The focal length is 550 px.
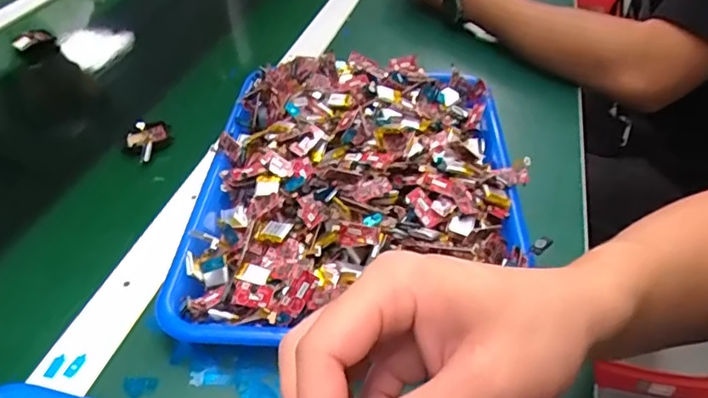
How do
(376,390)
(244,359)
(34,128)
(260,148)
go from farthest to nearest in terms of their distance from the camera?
(34,128) → (260,148) → (244,359) → (376,390)

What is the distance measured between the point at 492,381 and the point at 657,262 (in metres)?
0.126

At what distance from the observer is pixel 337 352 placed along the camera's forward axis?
7.53 inches

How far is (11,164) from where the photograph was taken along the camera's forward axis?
126.6 centimetres

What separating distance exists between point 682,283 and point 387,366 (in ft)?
0.537

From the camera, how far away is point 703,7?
0.549 meters

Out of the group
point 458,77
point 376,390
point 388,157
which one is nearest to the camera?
point 376,390

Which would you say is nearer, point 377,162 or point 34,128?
point 377,162

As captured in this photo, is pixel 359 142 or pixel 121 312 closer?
pixel 121 312

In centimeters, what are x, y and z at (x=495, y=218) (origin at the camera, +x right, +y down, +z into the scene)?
(10.3, 1.4, 39.9)

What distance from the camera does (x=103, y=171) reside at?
0.502m

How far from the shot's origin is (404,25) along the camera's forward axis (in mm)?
787

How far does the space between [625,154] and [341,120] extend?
1.658 ft

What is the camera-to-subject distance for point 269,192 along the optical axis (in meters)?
0.426

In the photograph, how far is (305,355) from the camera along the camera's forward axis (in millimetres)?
192

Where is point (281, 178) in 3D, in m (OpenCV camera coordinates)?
(-0.058, -0.016, 0.436)

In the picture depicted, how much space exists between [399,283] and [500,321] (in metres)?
0.039

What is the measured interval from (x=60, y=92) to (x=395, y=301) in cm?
124.4

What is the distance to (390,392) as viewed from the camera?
244mm

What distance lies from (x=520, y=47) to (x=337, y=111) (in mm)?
305

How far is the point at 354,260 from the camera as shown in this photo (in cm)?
38.6

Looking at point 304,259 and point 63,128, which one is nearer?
point 304,259

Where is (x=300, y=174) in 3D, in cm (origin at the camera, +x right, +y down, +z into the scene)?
(-4.2, -1.9, 43.0)
